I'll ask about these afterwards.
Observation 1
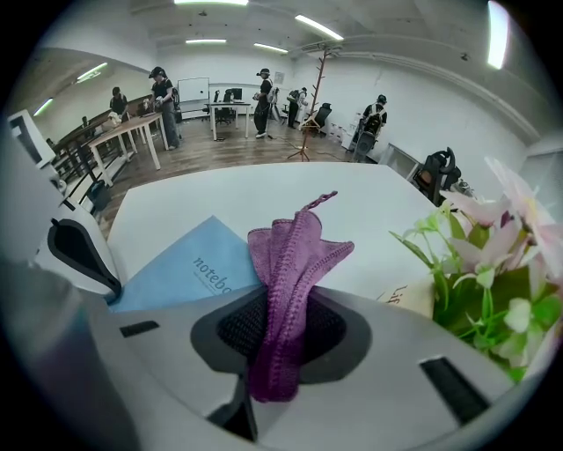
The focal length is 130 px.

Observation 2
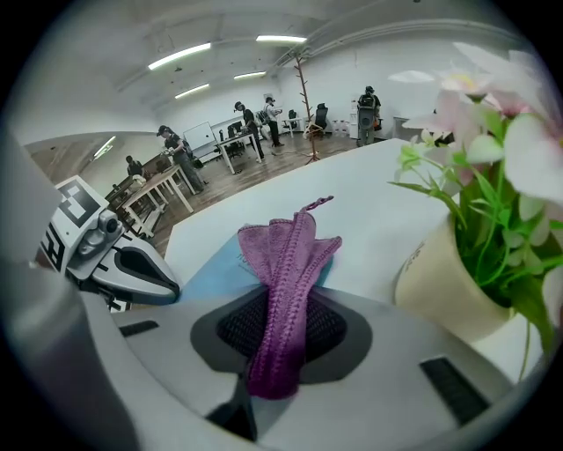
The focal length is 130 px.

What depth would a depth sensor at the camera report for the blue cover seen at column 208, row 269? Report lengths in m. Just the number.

0.164

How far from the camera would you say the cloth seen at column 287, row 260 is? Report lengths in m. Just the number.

0.096

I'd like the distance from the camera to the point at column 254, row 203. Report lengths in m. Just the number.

0.277

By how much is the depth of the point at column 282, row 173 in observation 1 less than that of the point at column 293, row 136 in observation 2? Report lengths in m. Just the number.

4.423

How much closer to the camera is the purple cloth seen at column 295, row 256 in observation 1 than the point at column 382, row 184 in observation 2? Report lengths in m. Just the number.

0.138

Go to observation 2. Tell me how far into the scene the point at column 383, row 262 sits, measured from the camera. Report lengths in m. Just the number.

0.130

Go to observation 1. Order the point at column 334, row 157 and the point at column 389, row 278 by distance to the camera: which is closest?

point at column 389, row 278

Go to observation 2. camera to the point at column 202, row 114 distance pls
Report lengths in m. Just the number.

3.819

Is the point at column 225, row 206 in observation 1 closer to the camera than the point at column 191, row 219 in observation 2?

Yes.

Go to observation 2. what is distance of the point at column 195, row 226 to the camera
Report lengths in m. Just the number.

0.262

